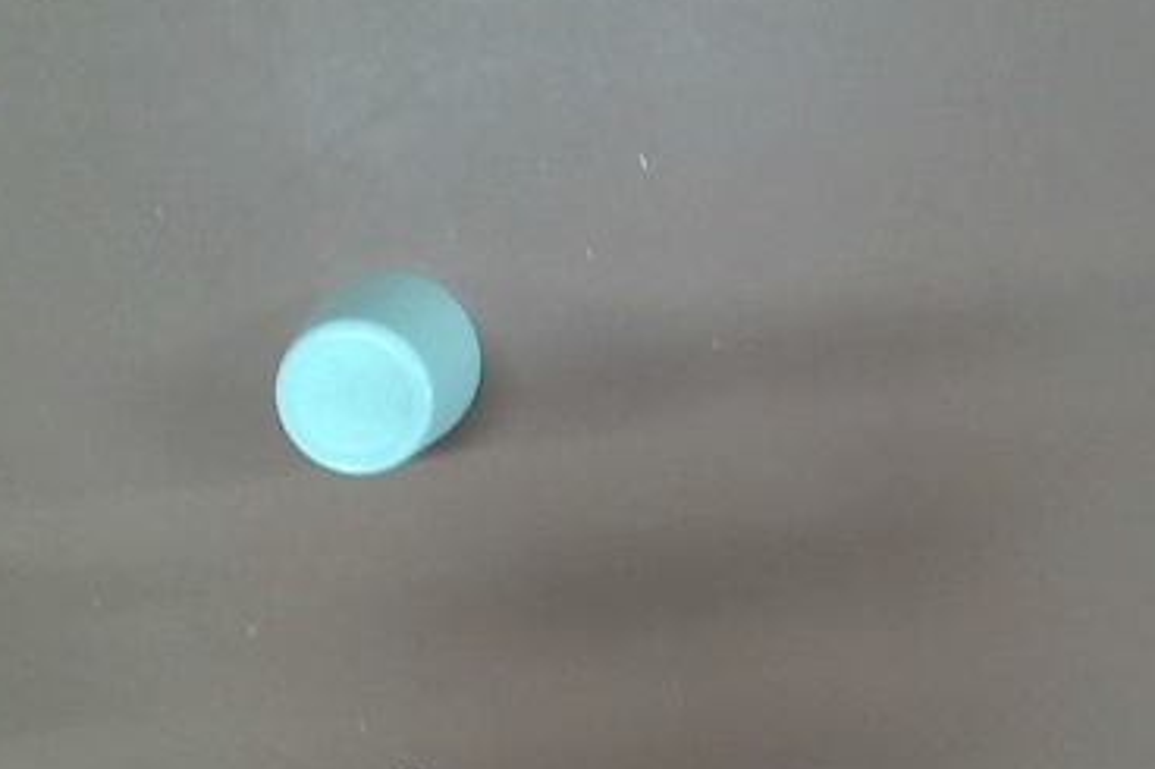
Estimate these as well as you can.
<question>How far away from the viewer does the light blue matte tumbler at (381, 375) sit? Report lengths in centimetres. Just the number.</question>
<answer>43.0</answer>
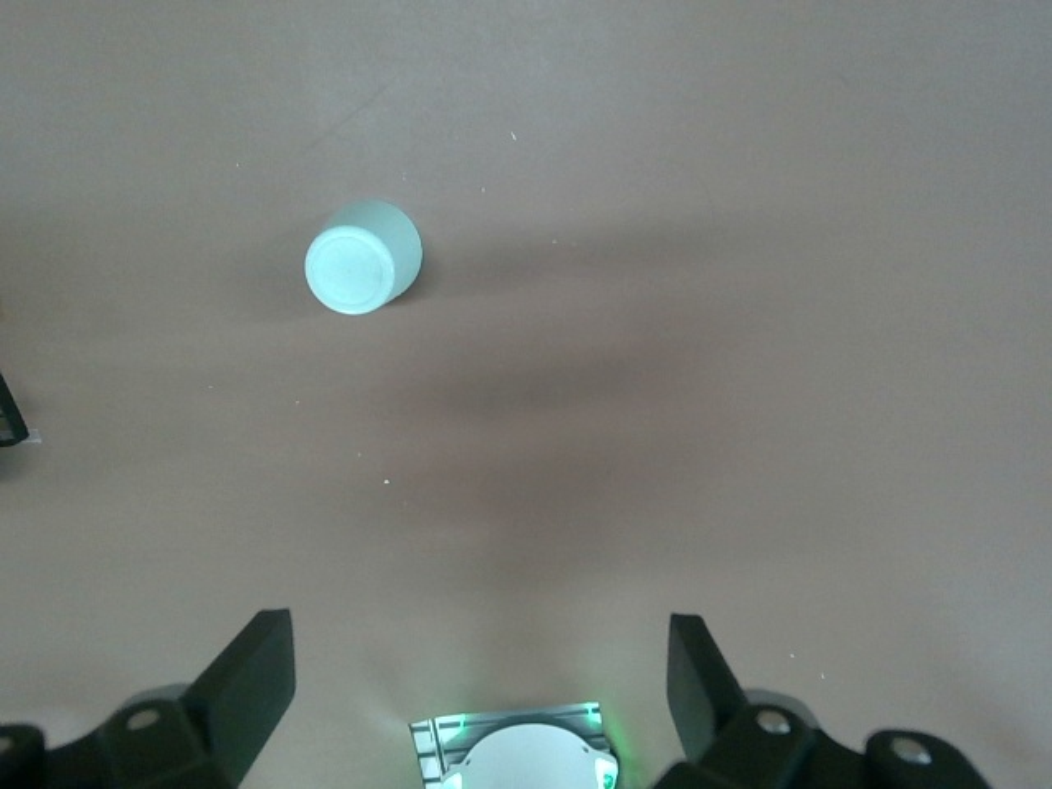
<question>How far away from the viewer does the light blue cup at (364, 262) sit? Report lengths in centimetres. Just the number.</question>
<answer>39.7</answer>
